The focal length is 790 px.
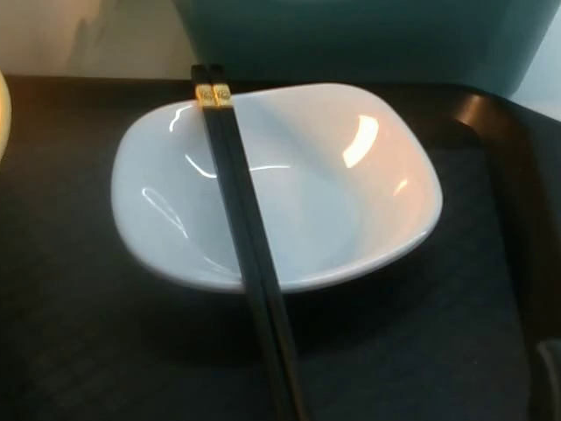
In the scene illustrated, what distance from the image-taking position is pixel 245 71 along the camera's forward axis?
41.3 cm

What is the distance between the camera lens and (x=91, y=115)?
0.406m

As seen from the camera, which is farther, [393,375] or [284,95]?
[284,95]

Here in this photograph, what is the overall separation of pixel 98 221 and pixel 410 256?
13.3cm

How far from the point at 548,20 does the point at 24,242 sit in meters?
0.257

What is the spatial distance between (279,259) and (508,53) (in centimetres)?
16.3

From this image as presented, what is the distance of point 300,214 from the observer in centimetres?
33.9

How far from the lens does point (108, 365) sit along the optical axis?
0.288m

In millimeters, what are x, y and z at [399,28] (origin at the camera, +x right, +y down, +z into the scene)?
(57, -87, 375)

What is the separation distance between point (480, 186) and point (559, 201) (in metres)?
0.051

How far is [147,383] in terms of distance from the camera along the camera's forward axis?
28.1 centimetres

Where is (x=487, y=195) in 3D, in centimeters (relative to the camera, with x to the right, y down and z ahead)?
(9.2, -0.7, 34.6)

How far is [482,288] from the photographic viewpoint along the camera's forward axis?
0.303m

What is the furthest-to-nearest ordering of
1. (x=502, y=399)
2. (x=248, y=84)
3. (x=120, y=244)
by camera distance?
(x=248, y=84), (x=120, y=244), (x=502, y=399)

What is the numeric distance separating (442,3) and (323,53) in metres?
0.066

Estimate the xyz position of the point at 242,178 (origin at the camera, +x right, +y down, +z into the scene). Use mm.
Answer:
(-15, -13, 328)

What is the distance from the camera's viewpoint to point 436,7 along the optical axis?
14.24 inches

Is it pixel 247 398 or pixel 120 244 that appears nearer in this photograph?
pixel 247 398

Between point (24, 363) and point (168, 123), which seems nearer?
point (24, 363)

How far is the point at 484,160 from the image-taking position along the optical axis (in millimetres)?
364

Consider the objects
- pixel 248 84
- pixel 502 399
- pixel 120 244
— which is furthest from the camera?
pixel 248 84

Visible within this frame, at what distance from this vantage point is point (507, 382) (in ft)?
0.886

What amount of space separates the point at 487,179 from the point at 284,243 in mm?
99
